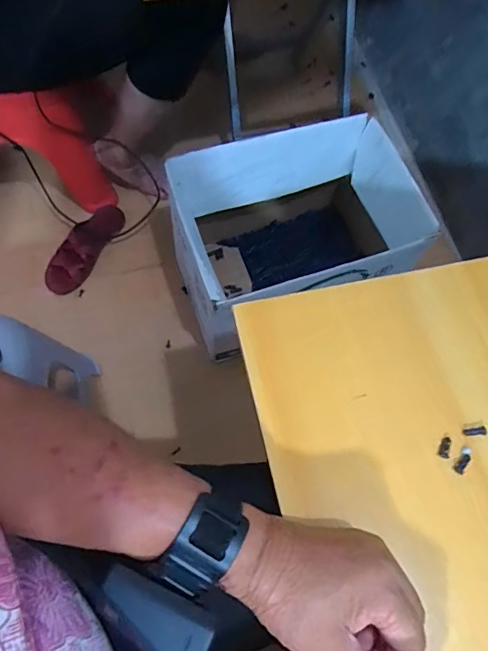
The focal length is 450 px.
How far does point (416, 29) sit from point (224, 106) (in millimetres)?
532

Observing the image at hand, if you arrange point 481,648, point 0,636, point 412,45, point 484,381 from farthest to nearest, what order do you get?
point 412,45 → point 484,381 → point 481,648 → point 0,636

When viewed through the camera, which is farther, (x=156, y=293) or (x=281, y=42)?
(x=281, y=42)

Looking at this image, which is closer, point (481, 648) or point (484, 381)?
point (481, 648)

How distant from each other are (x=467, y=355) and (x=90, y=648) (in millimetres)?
351

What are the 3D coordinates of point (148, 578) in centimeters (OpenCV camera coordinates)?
(-5.4, 14.4, 25.7)

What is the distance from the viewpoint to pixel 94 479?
0.246m

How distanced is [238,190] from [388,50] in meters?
0.673

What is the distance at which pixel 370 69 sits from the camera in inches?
50.05

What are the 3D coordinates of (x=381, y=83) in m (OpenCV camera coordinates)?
(0.372, -0.653, 1.213)

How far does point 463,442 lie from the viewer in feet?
1.168

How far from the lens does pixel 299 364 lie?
379 millimetres

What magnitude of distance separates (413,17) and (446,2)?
161 millimetres

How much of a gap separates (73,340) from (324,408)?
747 mm

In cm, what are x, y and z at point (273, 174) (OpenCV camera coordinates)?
(5.5, -28.3, 84.1)

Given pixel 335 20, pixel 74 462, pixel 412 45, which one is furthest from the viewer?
pixel 335 20

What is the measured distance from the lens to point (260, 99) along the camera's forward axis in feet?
4.163

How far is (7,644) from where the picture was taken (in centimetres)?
19.7

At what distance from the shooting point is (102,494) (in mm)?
248

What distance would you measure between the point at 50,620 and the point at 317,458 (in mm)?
205

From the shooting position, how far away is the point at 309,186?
0.900 m

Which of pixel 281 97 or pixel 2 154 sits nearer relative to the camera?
pixel 2 154

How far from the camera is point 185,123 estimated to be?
4.010ft
